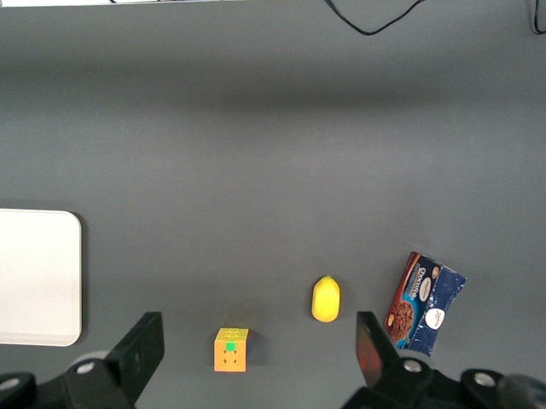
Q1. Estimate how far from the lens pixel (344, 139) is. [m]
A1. 0.599 meters

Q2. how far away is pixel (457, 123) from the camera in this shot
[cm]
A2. 59.5 centimeters

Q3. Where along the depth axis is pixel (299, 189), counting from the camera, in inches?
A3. 23.9 inches

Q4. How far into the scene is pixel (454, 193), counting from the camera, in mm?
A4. 602 millimeters

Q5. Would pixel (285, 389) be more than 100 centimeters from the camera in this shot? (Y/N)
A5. N

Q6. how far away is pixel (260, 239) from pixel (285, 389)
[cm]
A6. 28.5 centimeters

